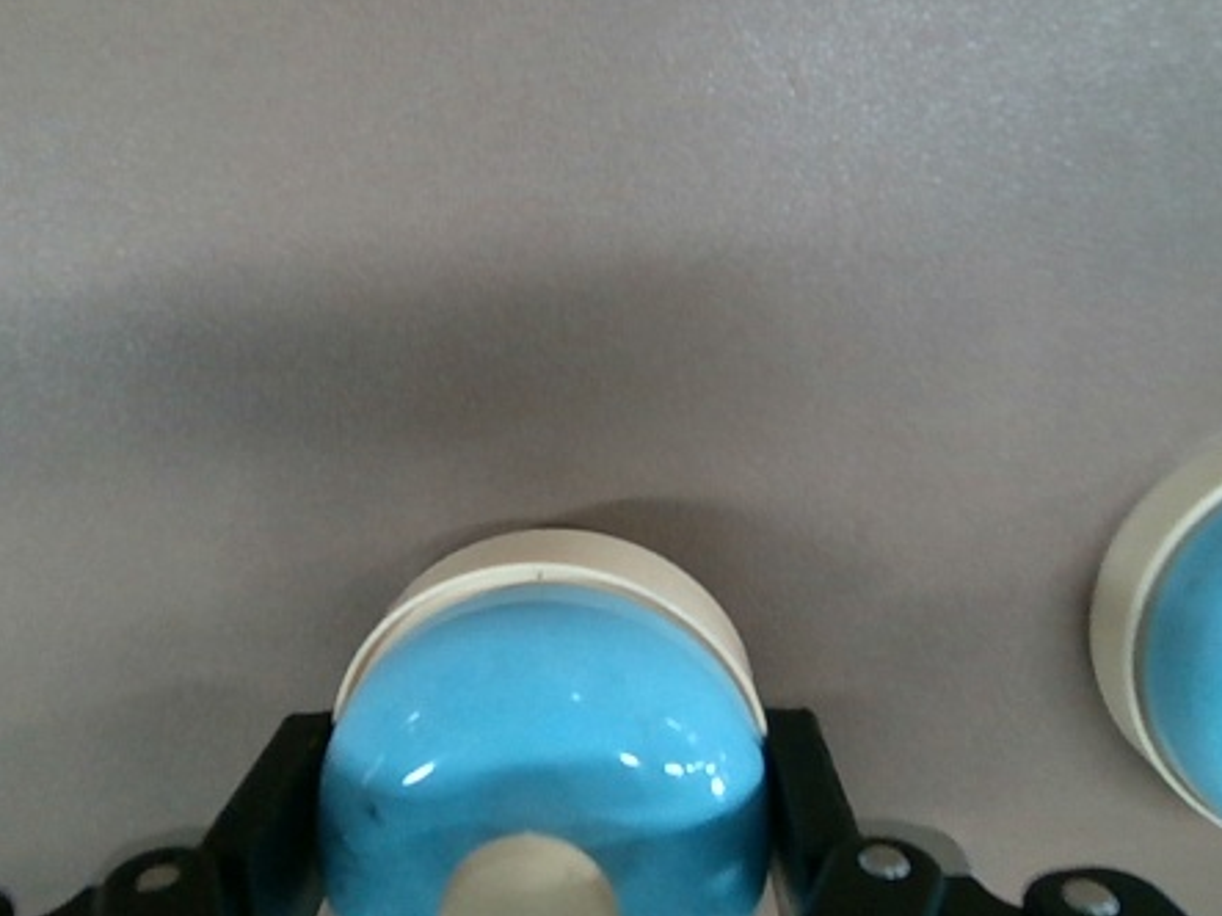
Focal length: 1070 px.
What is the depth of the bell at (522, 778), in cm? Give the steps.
Real span ~ 5.3 cm
Edge pixels: (321, 778), (765, 778)
Span in the image = 765 - 321 = 444 px
Distance = focal length * real span / span in the image = 1070 * 5.3 / 444 = 12.8 cm
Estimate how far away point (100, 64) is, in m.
0.164
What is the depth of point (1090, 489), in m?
0.165
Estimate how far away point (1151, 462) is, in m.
0.164
